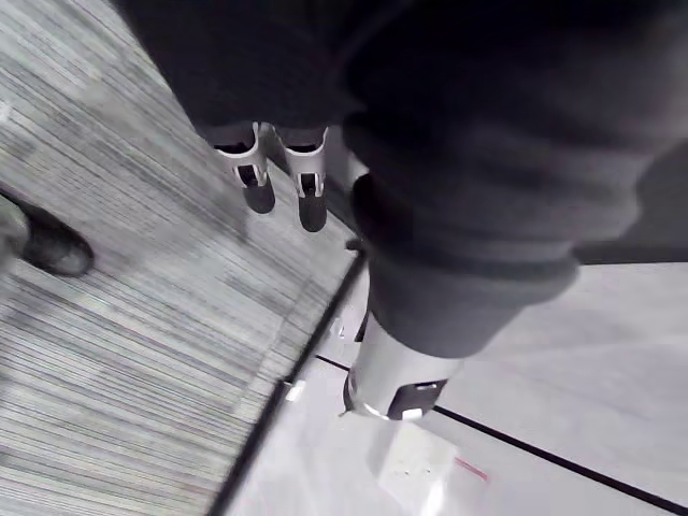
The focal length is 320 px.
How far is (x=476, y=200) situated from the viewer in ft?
0.220

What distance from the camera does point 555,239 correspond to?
70mm

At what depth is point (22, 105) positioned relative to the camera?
0.441 metres

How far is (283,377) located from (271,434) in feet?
0.358

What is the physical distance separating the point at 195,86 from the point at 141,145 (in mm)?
542

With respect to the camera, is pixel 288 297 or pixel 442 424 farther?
pixel 288 297

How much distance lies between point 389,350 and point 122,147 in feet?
1.895

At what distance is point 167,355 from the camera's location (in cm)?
56.2

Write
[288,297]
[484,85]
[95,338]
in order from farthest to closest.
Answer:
1. [288,297]
2. [95,338]
3. [484,85]

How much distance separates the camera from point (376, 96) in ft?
0.209

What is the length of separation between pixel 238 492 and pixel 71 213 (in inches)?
21.87

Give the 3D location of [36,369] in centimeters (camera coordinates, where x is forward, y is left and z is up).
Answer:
(47.7, 45.2, -14.2)

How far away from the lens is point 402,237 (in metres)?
0.078

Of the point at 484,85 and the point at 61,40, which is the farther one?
the point at 61,40

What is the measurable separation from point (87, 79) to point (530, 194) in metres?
0.640

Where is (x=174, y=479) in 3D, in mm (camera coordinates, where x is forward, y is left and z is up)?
(578, 305, -364)

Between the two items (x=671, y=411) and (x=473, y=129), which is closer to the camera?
(x=473, y=129)

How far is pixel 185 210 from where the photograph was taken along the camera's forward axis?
0.558 metres

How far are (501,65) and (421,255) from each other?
1.55 inches

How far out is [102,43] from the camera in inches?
18.99

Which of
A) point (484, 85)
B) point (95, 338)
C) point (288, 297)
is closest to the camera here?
point (484, 85)

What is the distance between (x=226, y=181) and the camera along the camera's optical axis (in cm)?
59.0

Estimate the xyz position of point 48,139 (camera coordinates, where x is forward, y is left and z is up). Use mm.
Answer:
(459, 419, 183)
